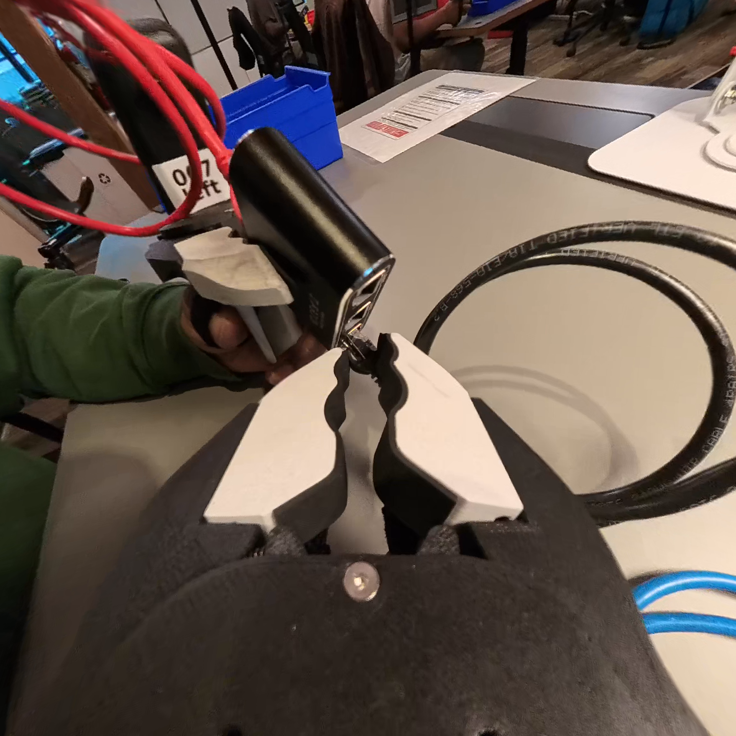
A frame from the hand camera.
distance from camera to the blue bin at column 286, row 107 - 16.6 in
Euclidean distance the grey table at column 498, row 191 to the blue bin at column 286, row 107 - 12.3 in
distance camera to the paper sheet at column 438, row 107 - 20.4 in
